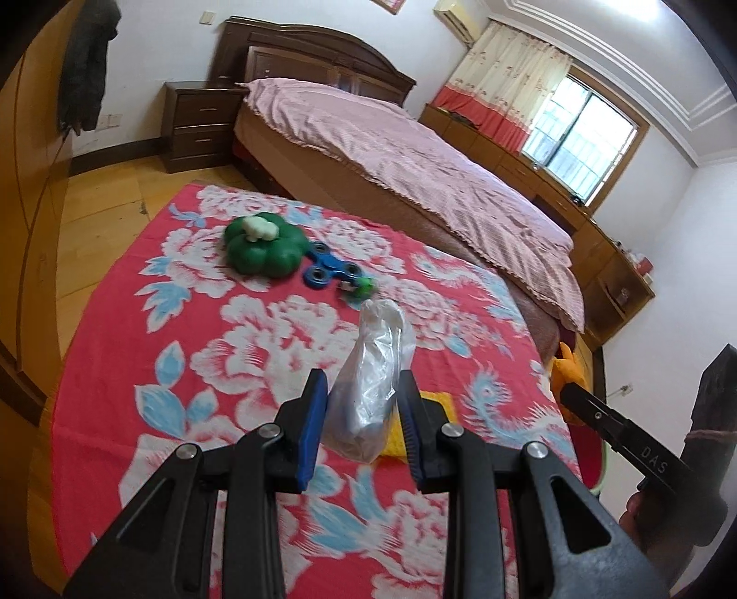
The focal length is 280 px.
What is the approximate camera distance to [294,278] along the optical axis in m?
0.289

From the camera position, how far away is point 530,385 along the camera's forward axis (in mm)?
328

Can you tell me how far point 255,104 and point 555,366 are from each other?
164.1 cm

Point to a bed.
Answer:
(415, 157)

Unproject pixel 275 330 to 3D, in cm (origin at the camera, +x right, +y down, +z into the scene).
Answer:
(-7.8, 2.2, 23.7)

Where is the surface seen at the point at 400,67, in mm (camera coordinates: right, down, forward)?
(348, -2376, 2090)

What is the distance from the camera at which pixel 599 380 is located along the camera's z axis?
153.1cm

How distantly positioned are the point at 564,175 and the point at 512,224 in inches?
104.22

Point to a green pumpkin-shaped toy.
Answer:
(265, 249)

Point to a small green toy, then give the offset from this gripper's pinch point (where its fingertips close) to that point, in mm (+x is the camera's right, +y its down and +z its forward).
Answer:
(362, 286), offset (-3, -54, 163)

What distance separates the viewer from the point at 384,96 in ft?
7.172

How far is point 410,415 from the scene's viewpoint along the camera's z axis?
91mm

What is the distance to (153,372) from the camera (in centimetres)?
16.3

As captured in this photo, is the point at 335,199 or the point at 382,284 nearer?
the point at 382,284

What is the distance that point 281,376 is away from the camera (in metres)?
0.211

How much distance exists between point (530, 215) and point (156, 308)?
1.871 m

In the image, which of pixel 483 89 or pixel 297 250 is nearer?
pixel 297 250

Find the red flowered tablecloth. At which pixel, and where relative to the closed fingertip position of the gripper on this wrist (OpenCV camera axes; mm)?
(184, 323), offset (-150, -20, 71)

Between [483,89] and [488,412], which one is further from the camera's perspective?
[483,89]

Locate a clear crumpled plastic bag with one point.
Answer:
[369, 383]

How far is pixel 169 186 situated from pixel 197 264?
1366 millimetres

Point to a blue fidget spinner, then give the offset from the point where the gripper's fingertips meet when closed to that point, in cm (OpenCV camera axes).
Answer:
(330,267), offset (-3.8, -7.5, 17.7)

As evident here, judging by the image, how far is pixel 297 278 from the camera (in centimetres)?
29.0
